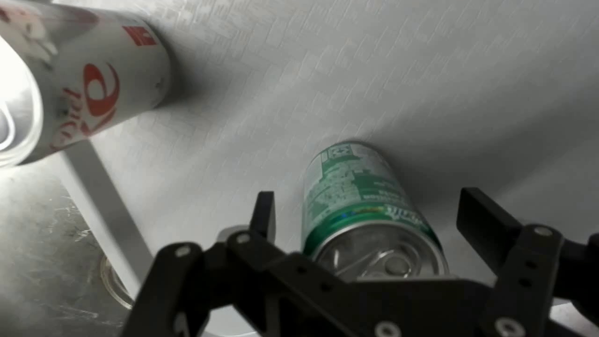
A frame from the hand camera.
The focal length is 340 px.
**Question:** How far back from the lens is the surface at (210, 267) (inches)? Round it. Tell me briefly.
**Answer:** The depth of the surface at (210, 267) is 4 inches.

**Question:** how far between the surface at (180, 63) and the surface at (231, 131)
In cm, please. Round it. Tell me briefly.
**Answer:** The real-world distance between the surface at (180, 63) and the surface at (231, 131) is approximately 5 centimetres.

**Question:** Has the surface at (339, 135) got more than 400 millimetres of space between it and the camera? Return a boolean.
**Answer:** False

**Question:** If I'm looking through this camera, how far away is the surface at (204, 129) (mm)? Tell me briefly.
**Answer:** From the viewpoint of this photo, the surface at (204, 129) is 218 millimetres away.

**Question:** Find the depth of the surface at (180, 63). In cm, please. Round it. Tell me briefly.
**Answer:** In camera coordinates, the surface at (180, 63) has a depth of 20 centimetres.

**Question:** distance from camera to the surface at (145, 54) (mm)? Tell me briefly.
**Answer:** The surface at (145, 54) sits 170 millimetres from the camera.

